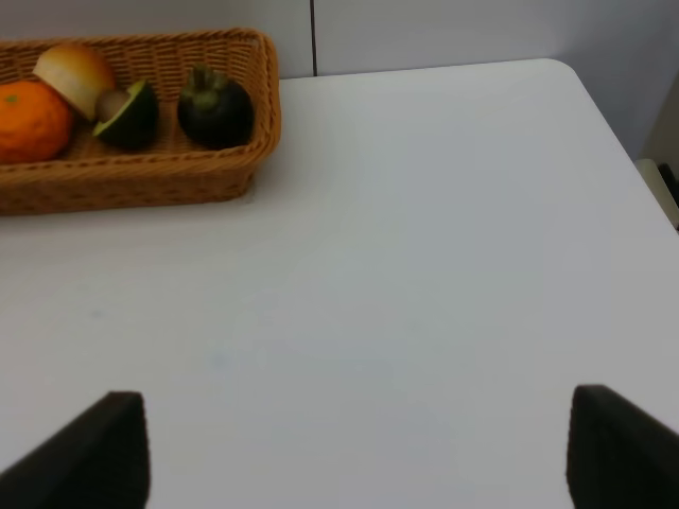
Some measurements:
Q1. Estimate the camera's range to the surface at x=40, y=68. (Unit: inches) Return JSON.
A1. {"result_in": 21.3}

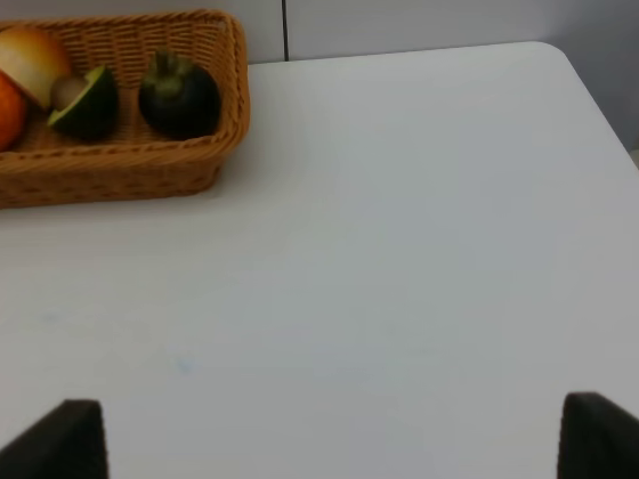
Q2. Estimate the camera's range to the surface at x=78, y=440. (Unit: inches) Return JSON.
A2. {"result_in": 4.1}

